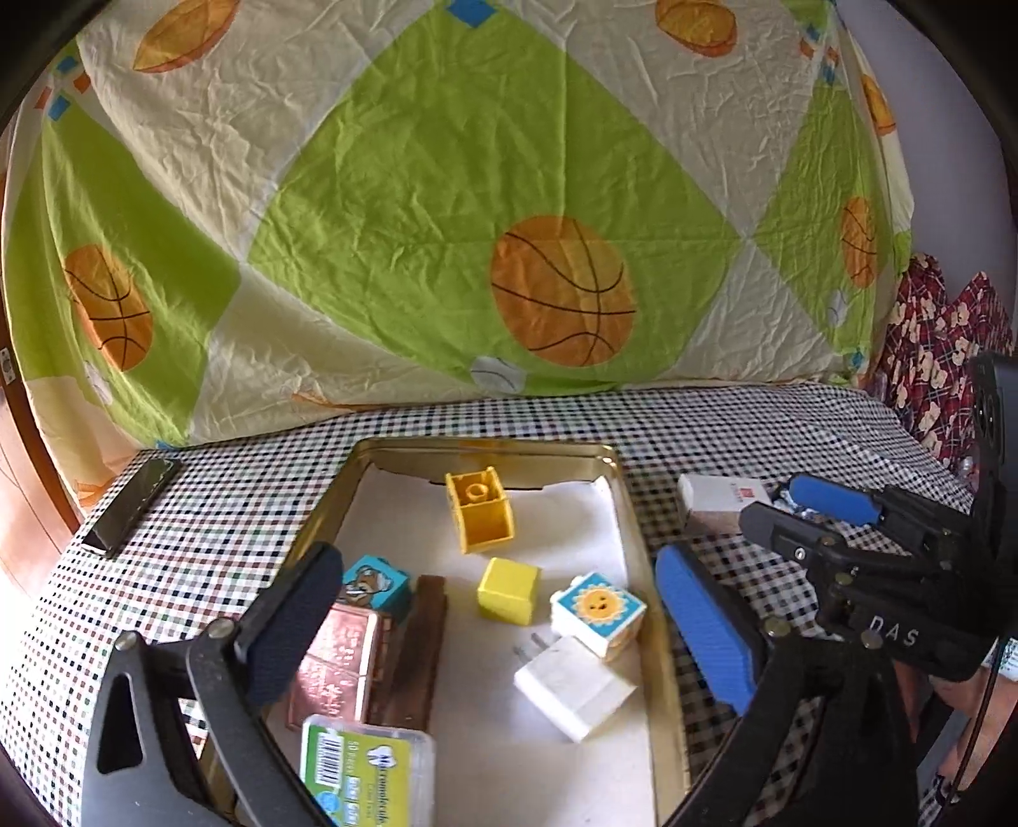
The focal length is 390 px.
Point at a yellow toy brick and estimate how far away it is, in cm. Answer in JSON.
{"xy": [507, 593], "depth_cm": 19.5}
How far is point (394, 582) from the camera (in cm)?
19.4
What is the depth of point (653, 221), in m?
0.333
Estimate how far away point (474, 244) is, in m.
0.322
